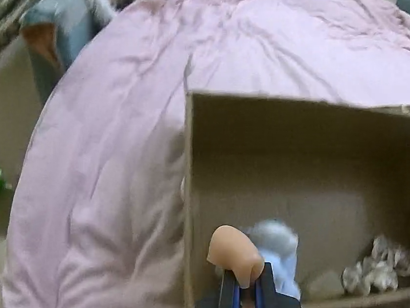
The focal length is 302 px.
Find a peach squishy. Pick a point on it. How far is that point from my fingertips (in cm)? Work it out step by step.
Where the fingertips would meet: pixel (245, 269), depth ≈ 13.1 cm
Peach squishy: pixel (232, 252), depth ≈ 11.4 cm
Forward = object depth − fingertip depth = 11.4 − 13.1 = -1.7 cm
Right of the fingertips ≈ -0.5 cm
Down from the fingertips ≈ -1.1 cm
Total distance = √(forward² + right² + down²) = √((-1.7)² + (-0.5)² + (-1.1)²) = 2.1 cm
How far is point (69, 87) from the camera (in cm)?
39.3
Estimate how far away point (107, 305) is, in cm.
25.8
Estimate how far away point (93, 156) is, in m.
0.36
